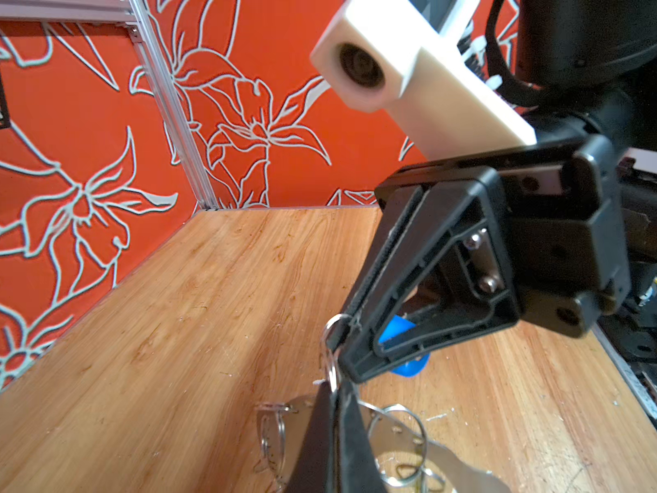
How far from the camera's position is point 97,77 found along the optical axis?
0.502 meters

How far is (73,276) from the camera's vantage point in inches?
18.68

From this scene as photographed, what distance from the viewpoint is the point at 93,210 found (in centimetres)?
50.3

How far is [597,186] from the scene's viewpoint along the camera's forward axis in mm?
85

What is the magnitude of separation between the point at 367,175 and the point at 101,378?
577 mm

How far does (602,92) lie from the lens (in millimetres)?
135

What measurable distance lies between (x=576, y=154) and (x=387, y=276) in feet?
0.235

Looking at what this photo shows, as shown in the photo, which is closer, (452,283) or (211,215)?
(452,283)

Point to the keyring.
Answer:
[425,436]

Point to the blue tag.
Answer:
(411,367)

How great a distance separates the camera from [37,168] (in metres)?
0.424

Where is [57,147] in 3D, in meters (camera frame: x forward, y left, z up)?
(0.447, 0.434, 0.149)

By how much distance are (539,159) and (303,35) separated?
0.566m

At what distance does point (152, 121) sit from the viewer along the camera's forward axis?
61.5 centimetres

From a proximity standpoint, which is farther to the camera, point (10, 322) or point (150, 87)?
point (150, 87)

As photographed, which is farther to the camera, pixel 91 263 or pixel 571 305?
pixel 91 263

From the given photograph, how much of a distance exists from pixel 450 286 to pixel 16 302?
57.9cm

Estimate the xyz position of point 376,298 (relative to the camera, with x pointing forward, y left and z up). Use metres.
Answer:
(0.106, -0.019, -0.018)

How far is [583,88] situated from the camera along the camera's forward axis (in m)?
0.134
